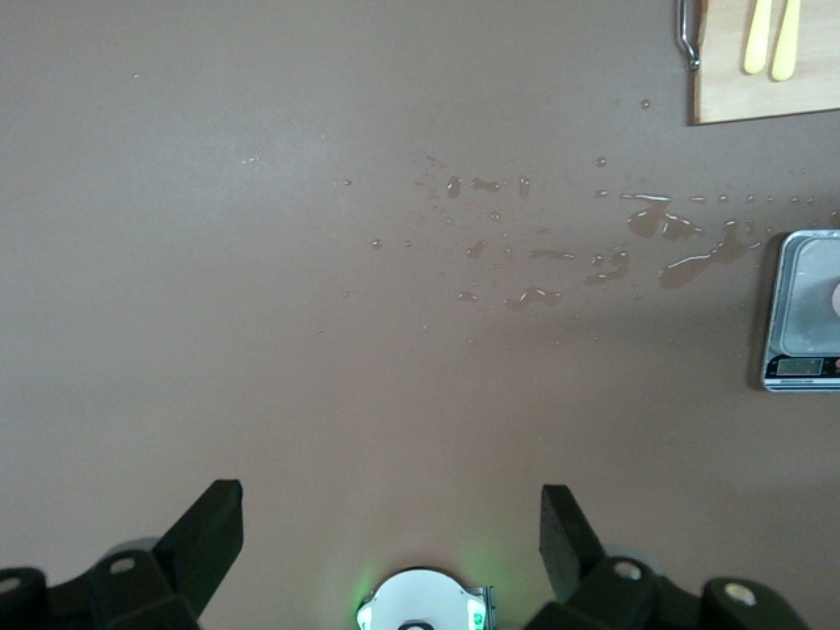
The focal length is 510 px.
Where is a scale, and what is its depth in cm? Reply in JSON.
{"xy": [803, 334], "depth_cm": 60.6}
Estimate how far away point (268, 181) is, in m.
0.61
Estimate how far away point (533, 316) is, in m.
0.64
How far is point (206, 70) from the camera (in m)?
0.58
